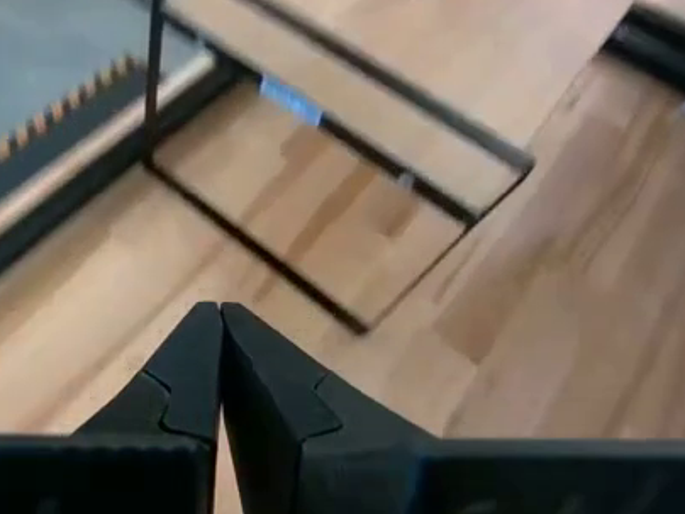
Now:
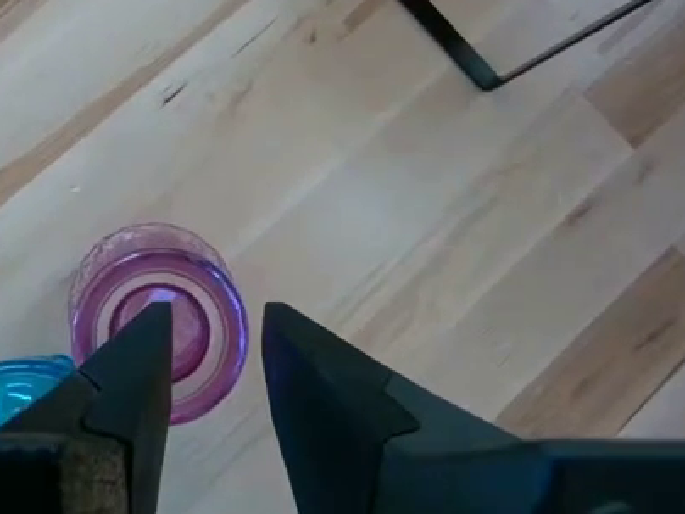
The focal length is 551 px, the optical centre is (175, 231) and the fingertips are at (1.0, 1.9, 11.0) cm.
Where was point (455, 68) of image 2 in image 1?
[336, 324]
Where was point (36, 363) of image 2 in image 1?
out of view
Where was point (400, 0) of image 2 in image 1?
[289, 280]
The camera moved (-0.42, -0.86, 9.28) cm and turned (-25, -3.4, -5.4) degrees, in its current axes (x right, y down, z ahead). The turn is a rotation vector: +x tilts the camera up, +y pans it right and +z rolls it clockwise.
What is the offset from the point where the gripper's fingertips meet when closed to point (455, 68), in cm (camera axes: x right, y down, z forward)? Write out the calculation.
Same point in image 1: (336, 324)
Lens distortion: small
With the camera's turn undone = (336, 324) rotated by (25, 3.4, 5.4) degrees = (377, 96)
Shift in x = 377 − 455 = -78 px
Pixels from centre = 377 − 175 = 202 px
Depth = (focal length × move right − pixels from centre × move ahead) / shift = (551 × (-0.42) − 202 × 9.28) / (-78) = (-231.42 − 1874.56) / (-78) = -2105.98 / (-78) = 27.0 cm
Right of the camera = (x − centre x) × depth / focal length = (455 − 175) × 27.0 / 551 = 13.7 cm
Down from the camera = (y − centre y) × depth / focal length = (68 − 231) × 27.0 / 551 = -8.0 cm
From the fingertips = (right, down, depth) − fingertips = (13.7, -8.0, 27.0) − (1.0, 1.9, 11.0) = (12.7, -9.9, 16.0) cm
Between the fingers? no
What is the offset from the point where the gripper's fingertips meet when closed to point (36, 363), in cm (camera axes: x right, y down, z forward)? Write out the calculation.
Same point in image 1: out of view, so can't triangulate
Depth by eye ≈ 17.3 cm
Right of the camera = (x − centre x) × depth / focal length = (36 − 175) × 17.3 / 551 = -4.4 cm
Down from the camera = (y − centre y) × depth / focal length = (363 − 231) × 17.3 / 551 = 4.1 cm
From the fingertips = (right, down, depth) − fingertips = (-4.4, 4.1, 17.3) − (1.0, 1.9, 11.0) = (-5.4, 2.2, 6.3) cm
Between the fingers? no
